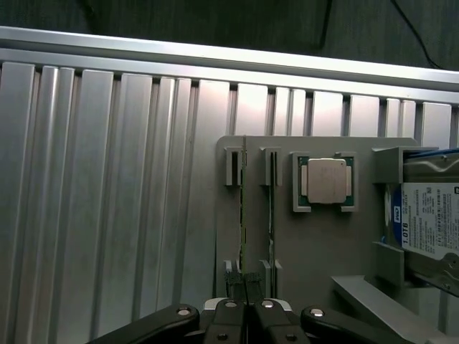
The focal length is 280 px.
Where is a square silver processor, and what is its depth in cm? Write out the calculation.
Location: (327, 175)
Edges: (327, 158), (327, 203)
Size in the image = 203 - 158 = 45 px
Physical size ≈ 4.3 cm
Distance from the camera = focal length · physical size / size in the image = 280 · 4.3 / 45 = 26.8 cm
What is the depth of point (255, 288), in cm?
13.2
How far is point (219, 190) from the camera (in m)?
0.283
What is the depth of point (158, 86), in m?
0.291
